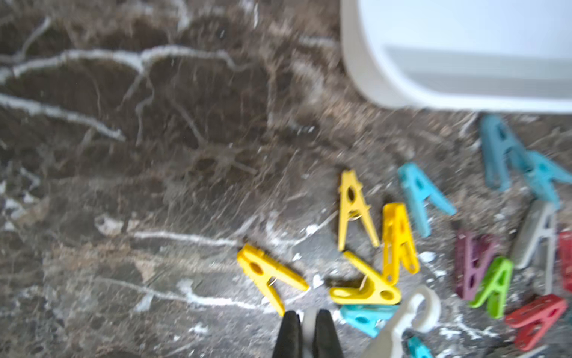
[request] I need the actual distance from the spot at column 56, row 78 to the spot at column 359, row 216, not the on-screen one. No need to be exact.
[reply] Around 212 millimetres.
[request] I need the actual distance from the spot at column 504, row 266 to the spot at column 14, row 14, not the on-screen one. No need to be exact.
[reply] Around 383 millimetres.
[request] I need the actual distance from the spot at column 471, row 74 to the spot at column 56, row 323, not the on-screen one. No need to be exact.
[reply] Around 343 millimetres.
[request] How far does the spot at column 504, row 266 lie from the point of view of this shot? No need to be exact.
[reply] I'd estimate 200 millimetres.
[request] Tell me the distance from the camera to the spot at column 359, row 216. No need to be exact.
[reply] Maybe 182 millimetres.
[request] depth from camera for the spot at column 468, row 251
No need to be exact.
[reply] 192 millimetres.
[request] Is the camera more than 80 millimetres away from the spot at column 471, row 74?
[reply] Yes
